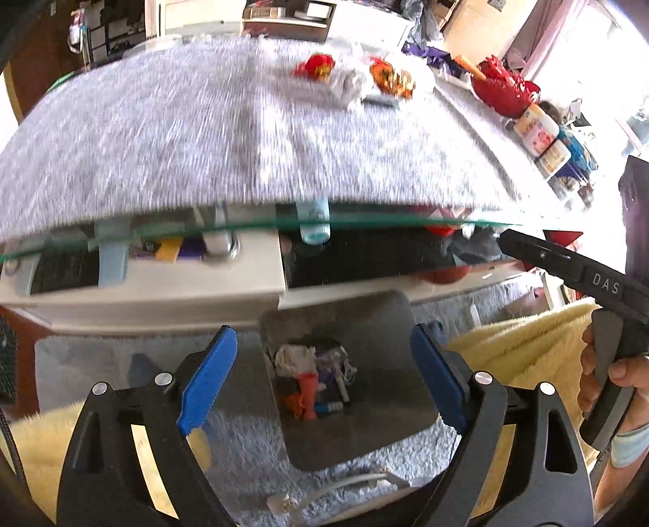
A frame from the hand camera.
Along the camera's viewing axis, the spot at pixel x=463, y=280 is 57.2 centimeters out.
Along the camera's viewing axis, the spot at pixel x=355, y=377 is 45.1 centimeters out.
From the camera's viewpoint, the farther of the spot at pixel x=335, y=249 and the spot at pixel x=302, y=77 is the spot at pixel x=335, y=249.
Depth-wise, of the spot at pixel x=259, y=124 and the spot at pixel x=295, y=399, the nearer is the spot at pixel x=259, y=124.
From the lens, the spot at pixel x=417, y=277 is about 52.3 centimeters away.
